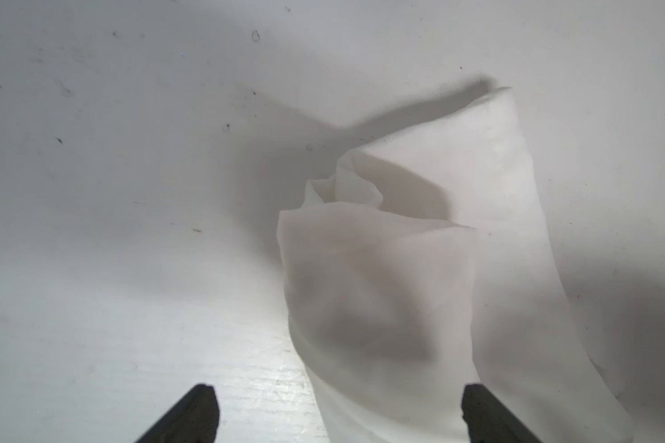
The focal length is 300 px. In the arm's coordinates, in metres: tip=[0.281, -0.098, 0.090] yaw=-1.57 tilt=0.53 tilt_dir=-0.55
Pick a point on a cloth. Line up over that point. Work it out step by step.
Cloth: at (428, 199)
Where the gripper would land: (302, 319)
Error right in the image ~ 0.078 m
Error up in the image ~ 0.064 m
Image right, in the arm's axes = (cos(yaw), sin(yaw)) = (cos(-1.57), sin(-1.57)) = (0.001, -1.000)
Image up, in the arm's axes = (-sin(yaw), cos(yaw)) = (1.000, 0.001)
Move = error right * image right + error up * image up = 0.078 * (0.001, -1.000) + 0.064 * (1.000, 0.001) = (0.064, -0.078) m
Target = tip + move = (0.281, -0.098) + (0.064, -0.078) = (0.345, -0.176) m
Distance to move = sqrt(0.064**2 + (-0.078)**2) = 0.101 m
Lined up already (within 0.02 m)? 0.101 >= 0.02, so no
